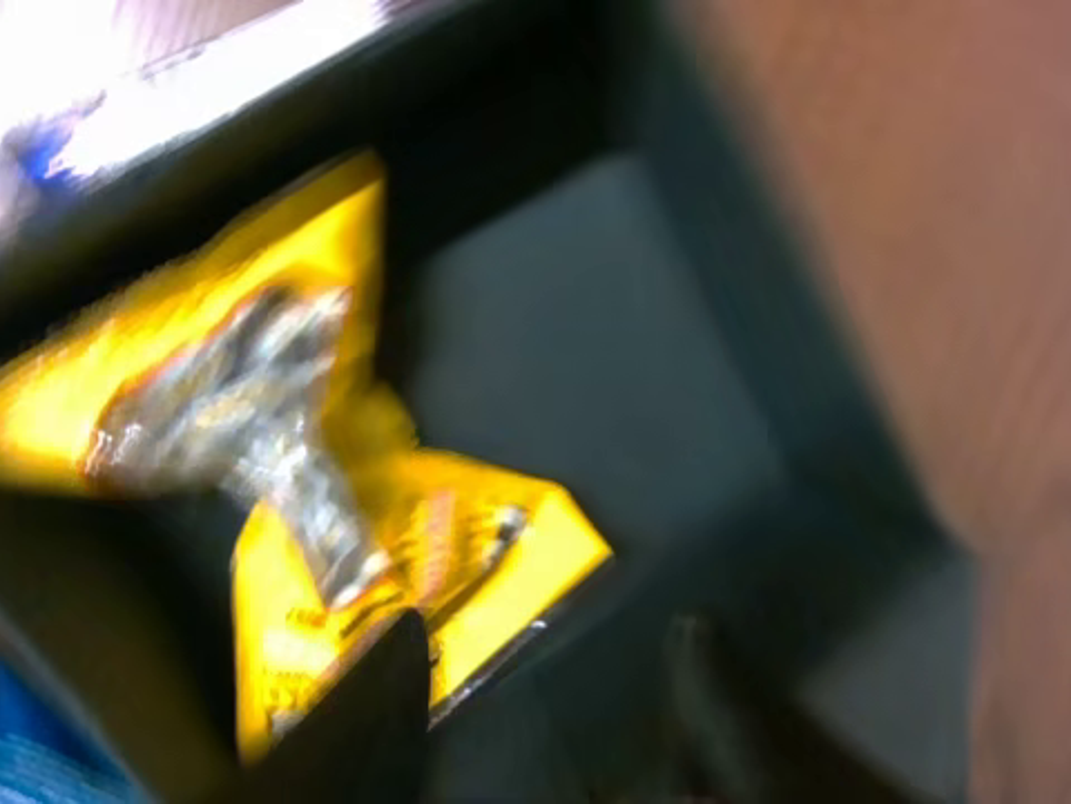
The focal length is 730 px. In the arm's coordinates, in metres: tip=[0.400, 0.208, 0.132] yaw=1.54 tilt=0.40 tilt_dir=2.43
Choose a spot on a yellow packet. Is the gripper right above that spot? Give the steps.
Yellow packet: at (487, 534)
Where the gripper would land: (443, 476)
Offset right in the image ≈ 0.011 m
Offset up in the image ≈ -0.016 m
Image right, in the arm's axes = (cos(yaw), sin(yaw)) = (cos(1.54), sin(1.54)) = (0.031, 1.000)
Image up, in the arm's axes = (-sin(yaw), cos(yaw)) = (-1.000, 0.031)
Move = offset right × image right + offset up × image up = 0.011 × (0.031, 1.000) + (-0.016) × (-1.000, 0.031) = (0.016, 0.011) m
Target = tip + move = (0.400, 0.208) + (0.016, 0.011) = (0.416, 0.219) m
Distance to move = √(0.016² + 0.011²) = 0.019 m
Lined up (within 0.02 m)? 0.019 < 0.02, so yes
